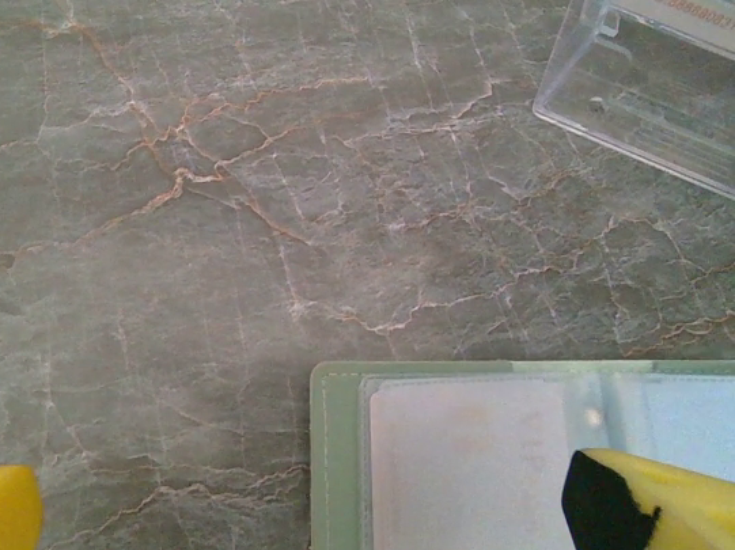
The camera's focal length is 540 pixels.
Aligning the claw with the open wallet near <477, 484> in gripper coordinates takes 0.047 metres to the right and 0.037 metres down.
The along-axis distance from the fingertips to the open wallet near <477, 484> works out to 0.034 metres.
